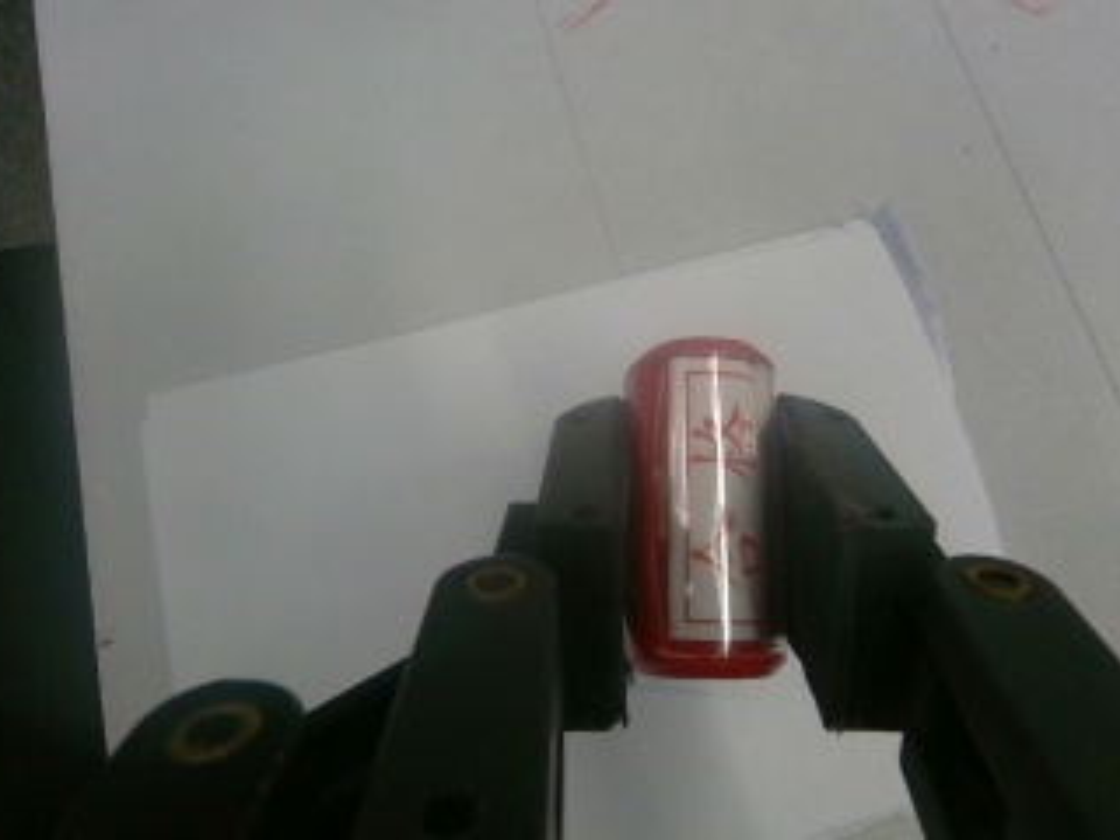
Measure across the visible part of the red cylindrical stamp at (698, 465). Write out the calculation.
True size ~ 4.0 cm
Endpoints: (694, 341), (706, 677)
Size in the image = sqrt((706 - 694)**2 + (677 - 341)**2) = 336 px
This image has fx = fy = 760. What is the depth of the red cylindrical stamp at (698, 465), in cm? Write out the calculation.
Depth = focal length * true size / size in the image = 760 * 4.0 / 336 = 9.0 cm
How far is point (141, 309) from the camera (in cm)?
14.6
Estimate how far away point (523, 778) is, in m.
0.049
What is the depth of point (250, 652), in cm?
13.0
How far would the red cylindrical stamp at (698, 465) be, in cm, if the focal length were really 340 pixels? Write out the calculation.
Depth = focal length * true size / size in the image = 340 * 4.0 / 336 = 4.0 cm
